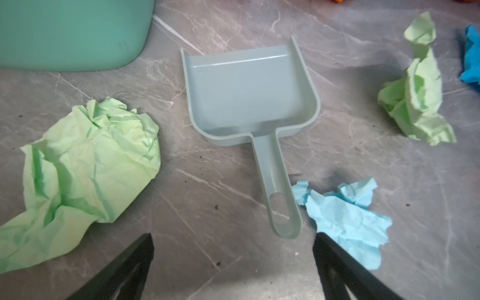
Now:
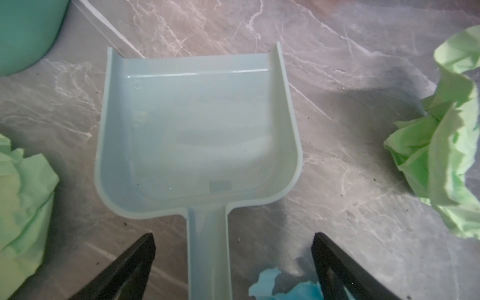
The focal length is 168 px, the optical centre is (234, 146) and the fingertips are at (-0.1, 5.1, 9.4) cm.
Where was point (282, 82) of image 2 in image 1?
[299, 60]
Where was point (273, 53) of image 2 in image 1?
[290, 43]
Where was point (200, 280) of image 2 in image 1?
[267, 176]
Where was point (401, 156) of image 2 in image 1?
[390, 106]
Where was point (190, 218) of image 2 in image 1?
[252, 139]
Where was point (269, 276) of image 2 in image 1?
[304, 183]
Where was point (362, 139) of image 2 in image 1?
[361, 99]
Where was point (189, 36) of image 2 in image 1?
[231, 38]
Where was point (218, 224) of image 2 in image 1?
[272, 142]
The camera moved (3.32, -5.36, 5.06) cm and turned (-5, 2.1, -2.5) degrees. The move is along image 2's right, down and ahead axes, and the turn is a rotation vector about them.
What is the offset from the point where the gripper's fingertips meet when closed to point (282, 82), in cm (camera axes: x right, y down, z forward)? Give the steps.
Same point in image 1: (299, 60)
Lens distortion: small, but non-square pixels can throw off triangulation
Estimated depth ≈ 13.4 cm
Right of the camera ≈ 3.9 cm
Down from the camera ≈ -4.8 cm
Offset = (right, down, depth) - fingertips = (3.9, -4.8, 13.4) - (-0.1, 5.1, 9.4) = (4.0, -9.9, 4.0) cm
Between the fingers? no
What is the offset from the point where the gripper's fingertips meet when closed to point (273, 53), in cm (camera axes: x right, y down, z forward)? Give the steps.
Same point in image 1: (290, 43)
Lens distortion: small, but non-square pixels can throw off triangulation
Estimated depth ≈ 14.6 cm
Right of the camera ≈ 3.4 cm
Down from the camera ≈ -7.6 cm
Offset = (right, down, depth) - fingertips = (3.4, -7.6, 14.6) - (-0.1, 5.1, 9.4) = (3.5, -12.7, 5.2) cm
Between the fingers? no
